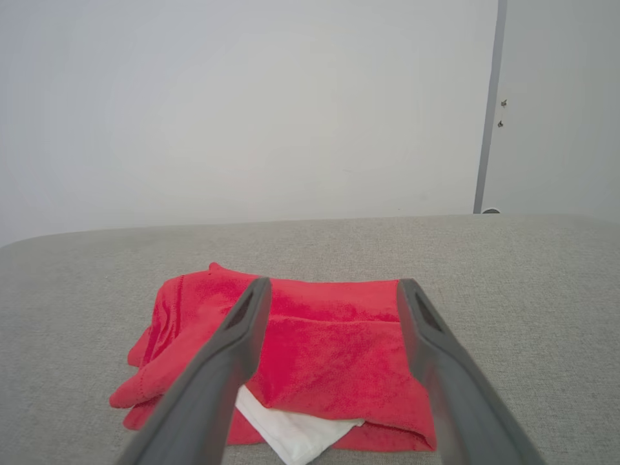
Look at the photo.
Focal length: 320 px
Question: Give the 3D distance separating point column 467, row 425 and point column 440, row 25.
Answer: 609 mm

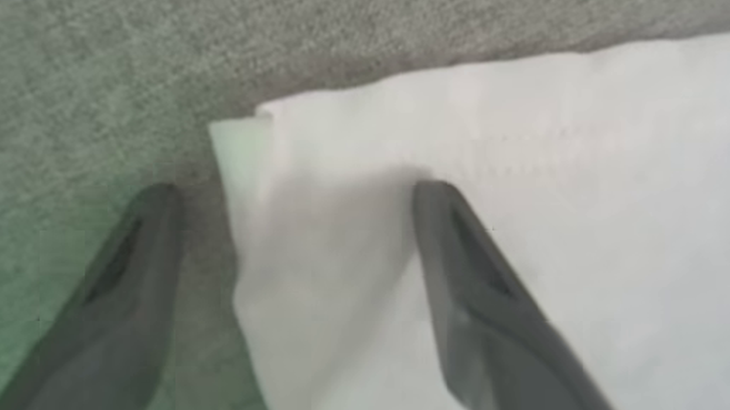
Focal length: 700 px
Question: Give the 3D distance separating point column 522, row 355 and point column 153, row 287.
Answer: 43 mm

